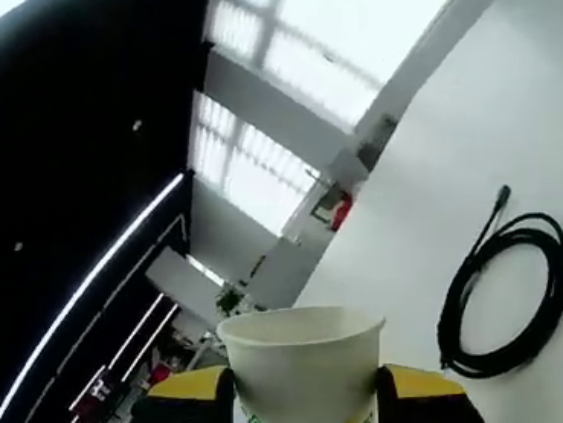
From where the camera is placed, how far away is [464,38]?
4.006 ft

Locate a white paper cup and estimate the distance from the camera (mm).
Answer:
[304,390], 91 mm

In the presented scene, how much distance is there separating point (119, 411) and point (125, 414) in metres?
0.069

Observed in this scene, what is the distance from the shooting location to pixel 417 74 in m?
2.040

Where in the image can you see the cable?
(510,298)

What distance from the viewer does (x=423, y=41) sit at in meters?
1.830

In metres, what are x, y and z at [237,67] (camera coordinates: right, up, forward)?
(-0.463, 1.428, 2.998)

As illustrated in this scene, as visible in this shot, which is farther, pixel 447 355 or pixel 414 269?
pixel 414 269

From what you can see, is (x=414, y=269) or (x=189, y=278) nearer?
(x=414, y=269)

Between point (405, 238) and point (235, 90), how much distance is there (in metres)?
3.150

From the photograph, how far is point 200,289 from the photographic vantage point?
596.1cm

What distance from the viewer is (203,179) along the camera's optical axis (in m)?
5.261

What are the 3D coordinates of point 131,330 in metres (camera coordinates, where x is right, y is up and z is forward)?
(-2.857, -2.193, 5.343)

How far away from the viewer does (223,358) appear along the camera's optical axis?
2325mm

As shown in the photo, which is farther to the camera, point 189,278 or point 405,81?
point 189,278

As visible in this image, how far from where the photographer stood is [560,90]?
25.3 centimetres

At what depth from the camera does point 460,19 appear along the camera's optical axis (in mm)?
1551

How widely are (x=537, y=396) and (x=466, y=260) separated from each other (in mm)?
159

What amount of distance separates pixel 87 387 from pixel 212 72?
3.468m
